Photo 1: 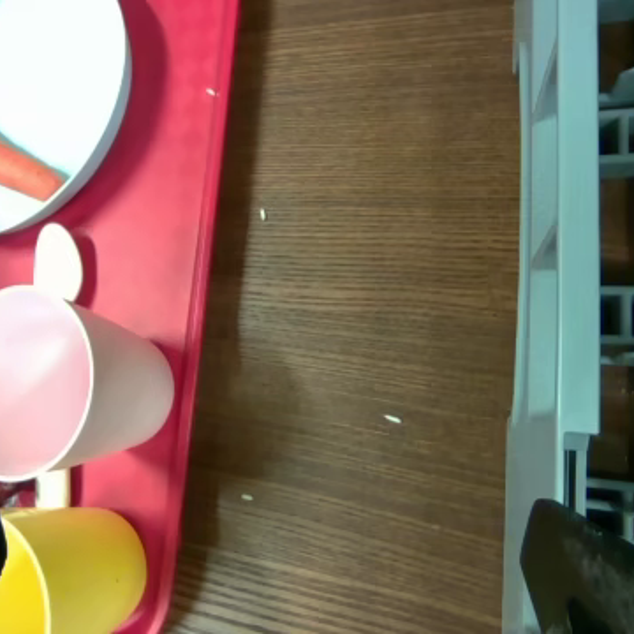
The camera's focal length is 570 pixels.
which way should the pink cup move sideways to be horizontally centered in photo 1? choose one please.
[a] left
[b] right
[b] right
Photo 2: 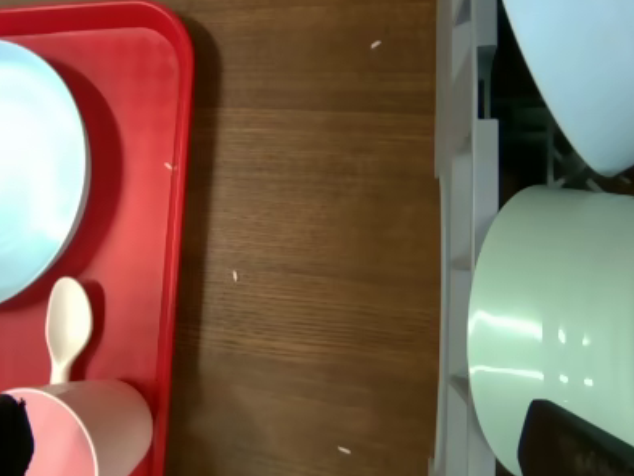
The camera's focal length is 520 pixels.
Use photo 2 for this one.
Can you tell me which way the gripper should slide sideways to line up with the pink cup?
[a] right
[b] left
[b] left
